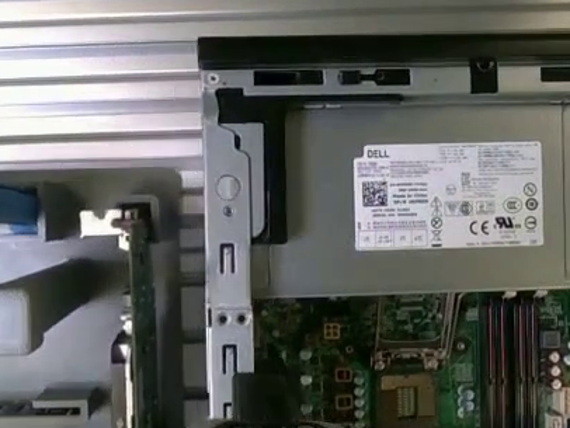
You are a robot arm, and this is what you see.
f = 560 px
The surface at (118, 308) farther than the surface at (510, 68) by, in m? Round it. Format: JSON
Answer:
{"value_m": 0.13}
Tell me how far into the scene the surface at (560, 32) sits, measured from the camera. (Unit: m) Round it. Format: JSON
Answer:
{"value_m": 0.40}
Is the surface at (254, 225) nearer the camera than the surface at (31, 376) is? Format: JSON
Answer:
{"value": true}
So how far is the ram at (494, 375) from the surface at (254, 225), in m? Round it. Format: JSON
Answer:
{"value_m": 0.25}
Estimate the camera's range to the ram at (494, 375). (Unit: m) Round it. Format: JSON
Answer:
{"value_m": 0.38}
